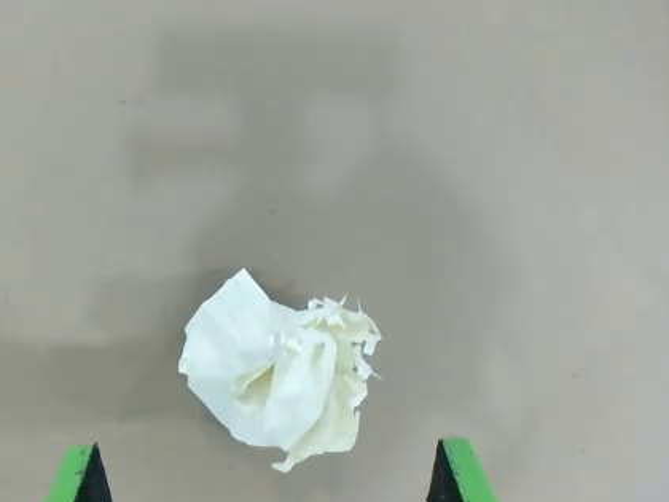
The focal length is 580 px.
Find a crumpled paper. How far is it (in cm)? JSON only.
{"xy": [279, 381], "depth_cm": 15.7}
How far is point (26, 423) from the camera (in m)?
0.200
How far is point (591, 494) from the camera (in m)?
0.223
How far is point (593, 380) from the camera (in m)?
0.210
